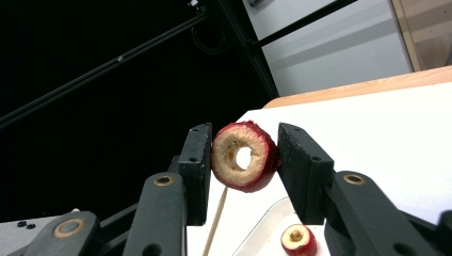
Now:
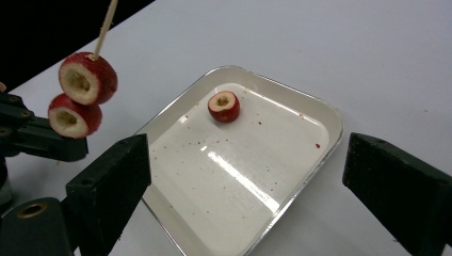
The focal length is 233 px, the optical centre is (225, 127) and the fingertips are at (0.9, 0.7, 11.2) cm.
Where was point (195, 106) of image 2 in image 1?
[266, 243]
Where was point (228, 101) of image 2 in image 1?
[301, 235]
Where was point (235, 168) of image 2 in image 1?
out of view
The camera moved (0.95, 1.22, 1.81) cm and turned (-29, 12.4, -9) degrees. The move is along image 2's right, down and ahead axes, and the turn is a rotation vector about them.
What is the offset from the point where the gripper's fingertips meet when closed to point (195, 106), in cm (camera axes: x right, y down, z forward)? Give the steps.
In image 1: (266, 243)
Lens distortion: small, but the shift is too small to rely on once the turn is undone
Estimated depth ≈ 24.6 cm
Right of the camera = (x - centre x) × depth / focal length = (195 - 225) × 24.6 / 233 = -3.2 cm
Down from the camera = (y - centre y) × depth / focal length = (106 - 127) × 24.6 / 233 = -2.2 cm
From the fingertips = (right, down, depth) - fingertips = (-3.2, -2.2, 24.6) - (0.9, 0.7, 11.2) = (-4.1, -2.9, 13.4) cm
Between the fingers? no
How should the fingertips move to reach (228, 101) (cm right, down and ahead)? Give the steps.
In image 1: (301, 235)
Lens distortion: small, but the shift is too small to rely on once the turn is undone
Estimated depth ≈ 21.6 cm
Right of the camera = (x - centre x) × depth / focal length = (228 - 225) × 21.6 / 233 = 0.3 cm
Down from the camera = (y - centre y) × depth / focal length = (101 - 127) × 21.6 / 233 = -2.4 cm
From the fingertips = (right, down, depth) - fingertips = (0.3, -2.4, 21.6) - (0.9, 0.7, 11.2) = (-0.6, -3.1, 10.4) cm
Between the fingers? no
